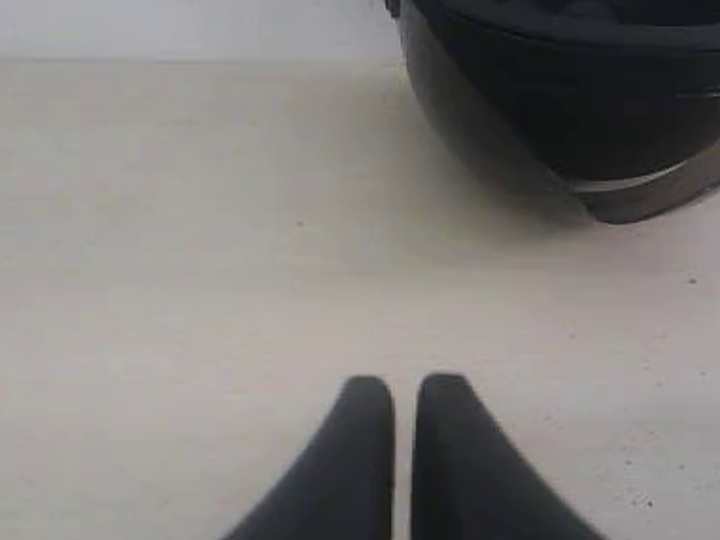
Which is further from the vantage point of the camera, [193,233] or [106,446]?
[193,233]

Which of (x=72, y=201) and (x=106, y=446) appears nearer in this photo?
(x=106, y=446)

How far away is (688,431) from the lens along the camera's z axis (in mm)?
379

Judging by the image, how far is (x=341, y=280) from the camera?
0.464 m

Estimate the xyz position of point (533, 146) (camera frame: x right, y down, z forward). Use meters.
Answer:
(0.075, -0.053, 0.394)

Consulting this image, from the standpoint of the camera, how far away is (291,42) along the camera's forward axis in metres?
0.684

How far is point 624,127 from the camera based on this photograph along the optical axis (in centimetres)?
37.7

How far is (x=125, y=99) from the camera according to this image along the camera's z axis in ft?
2.090

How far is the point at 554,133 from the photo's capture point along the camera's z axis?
1.263ft

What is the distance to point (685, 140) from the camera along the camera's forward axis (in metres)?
0.385

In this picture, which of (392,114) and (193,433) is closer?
(193,433)

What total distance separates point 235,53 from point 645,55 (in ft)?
1.300

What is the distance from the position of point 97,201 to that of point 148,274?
0.267 ft

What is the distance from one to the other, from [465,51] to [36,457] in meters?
0.232

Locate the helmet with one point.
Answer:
(601, 19)

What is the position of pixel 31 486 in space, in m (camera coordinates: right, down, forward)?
(-0.119, 0.079, 0.351)

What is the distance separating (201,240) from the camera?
49.2 centimetres

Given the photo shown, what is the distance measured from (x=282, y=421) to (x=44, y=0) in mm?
416
